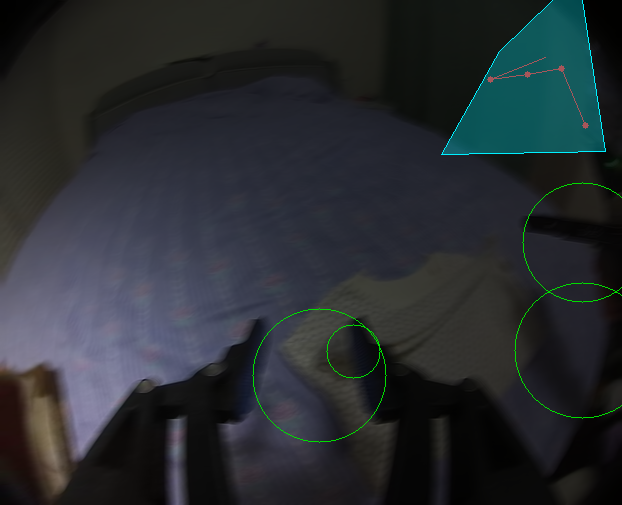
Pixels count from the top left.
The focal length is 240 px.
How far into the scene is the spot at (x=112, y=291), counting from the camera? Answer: The camera is 0.234 m from the spot at (x=112, y=291).
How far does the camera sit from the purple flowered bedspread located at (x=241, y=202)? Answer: Depth: 0.350 m.
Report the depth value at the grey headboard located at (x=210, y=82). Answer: The depth is 1.135 m.
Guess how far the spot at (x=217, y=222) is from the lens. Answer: Somewhere near 0.318 m.
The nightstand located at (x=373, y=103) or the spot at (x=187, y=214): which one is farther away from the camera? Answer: the nightstand located at (x=373, y=103)
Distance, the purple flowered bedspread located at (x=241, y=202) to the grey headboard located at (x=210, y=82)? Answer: Straight line: 1.460 m.
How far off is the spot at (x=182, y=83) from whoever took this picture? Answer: The camera is 1.064 m from the spot at (x=182, y=83).
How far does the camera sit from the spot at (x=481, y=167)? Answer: I'd say 0.541 m.
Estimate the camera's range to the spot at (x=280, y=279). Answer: Roughly 0.255 m from the viewpoint.
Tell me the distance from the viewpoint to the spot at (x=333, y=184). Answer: 0.386 m, roughly.
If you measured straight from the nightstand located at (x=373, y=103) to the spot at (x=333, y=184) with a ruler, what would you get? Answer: That's roughly 2.007 m.
